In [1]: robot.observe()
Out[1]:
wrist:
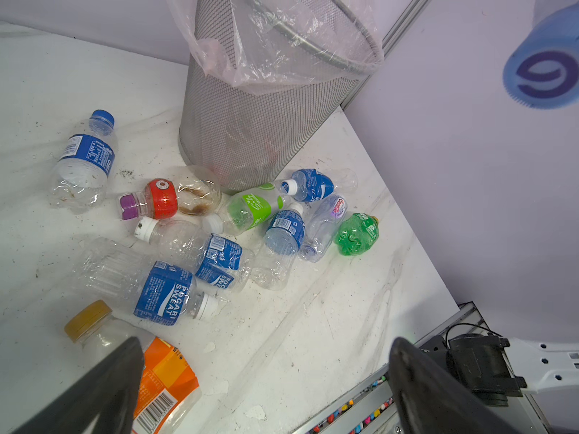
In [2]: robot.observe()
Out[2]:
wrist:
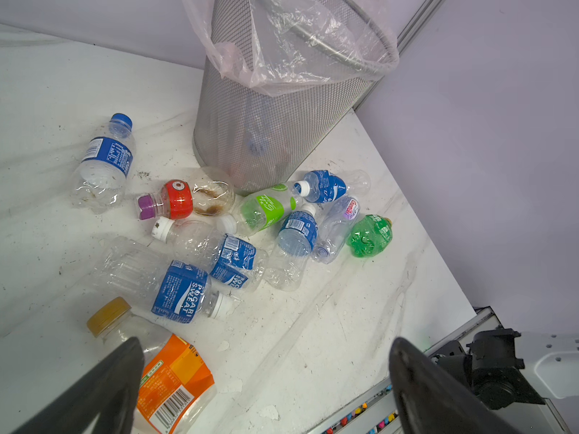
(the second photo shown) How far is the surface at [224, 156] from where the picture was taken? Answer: The depth is 39.5 centimeters.
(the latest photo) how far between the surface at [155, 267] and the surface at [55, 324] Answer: ~11.5 centimeters
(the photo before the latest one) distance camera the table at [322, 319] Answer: Close to 43.3 centimeters.
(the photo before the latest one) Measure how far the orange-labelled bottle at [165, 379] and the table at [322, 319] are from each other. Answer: ~25.9 centimeters
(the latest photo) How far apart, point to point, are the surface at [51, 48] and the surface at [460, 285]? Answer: Estimated: 108.2 centimeters.
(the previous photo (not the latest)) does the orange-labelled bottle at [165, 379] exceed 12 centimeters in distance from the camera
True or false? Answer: True
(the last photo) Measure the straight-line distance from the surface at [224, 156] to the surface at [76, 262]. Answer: Estimated: 24.3 centimeters.
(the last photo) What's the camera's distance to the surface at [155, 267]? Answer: Estimated at 32.7 centimeters.
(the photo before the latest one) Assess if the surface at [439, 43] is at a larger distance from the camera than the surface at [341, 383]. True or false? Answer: True
